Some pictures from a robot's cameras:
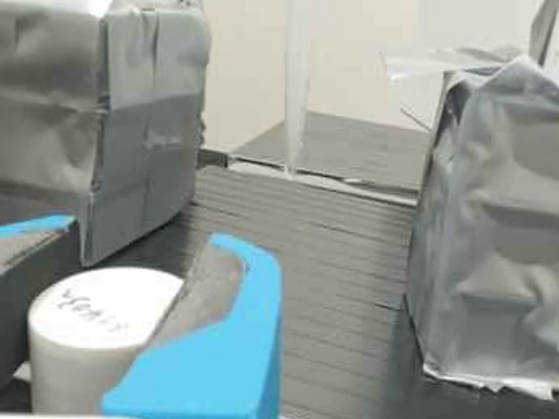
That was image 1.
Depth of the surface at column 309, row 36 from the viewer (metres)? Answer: It's 0.264m away.
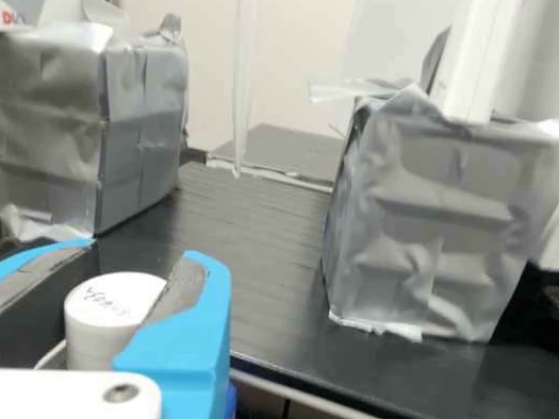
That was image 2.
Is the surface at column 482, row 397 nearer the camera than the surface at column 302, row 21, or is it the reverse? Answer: The surface at column 482, row 397, I think.
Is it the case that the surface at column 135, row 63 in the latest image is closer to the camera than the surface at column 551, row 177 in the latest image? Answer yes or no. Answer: no
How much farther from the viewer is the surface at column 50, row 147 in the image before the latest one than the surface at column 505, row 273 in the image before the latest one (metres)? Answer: Something like 0.056m.
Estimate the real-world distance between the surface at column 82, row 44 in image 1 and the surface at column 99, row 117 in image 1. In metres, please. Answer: Close to 0.030m.
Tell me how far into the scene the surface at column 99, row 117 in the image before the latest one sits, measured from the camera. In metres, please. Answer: It's about 0.299m away.
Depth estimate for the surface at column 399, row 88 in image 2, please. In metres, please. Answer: Its depth is about 0.281m.
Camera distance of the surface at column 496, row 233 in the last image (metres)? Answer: About 0.227m.
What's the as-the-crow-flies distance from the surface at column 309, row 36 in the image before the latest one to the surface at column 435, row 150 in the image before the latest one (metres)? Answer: Just about 0.074m.
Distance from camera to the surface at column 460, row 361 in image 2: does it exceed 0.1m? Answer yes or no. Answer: yes
